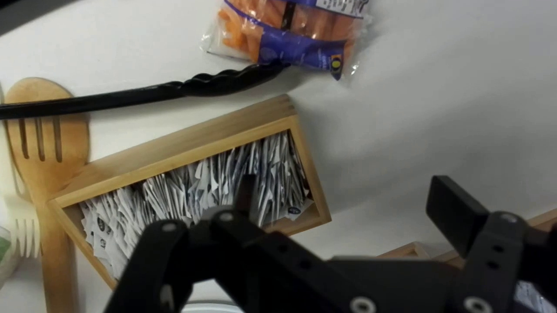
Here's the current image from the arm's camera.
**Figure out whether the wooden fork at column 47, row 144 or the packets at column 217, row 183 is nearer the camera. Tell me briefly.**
The nearer one is the packets.

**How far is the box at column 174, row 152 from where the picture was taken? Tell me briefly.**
I'd say 213 millimeters.

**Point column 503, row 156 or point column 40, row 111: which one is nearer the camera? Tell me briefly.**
Going with point column 40, row 111.

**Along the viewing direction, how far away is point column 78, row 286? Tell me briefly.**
I'd say 311 millimeters.

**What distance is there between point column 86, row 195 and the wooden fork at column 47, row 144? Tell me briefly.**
Just about 72 millimeters.

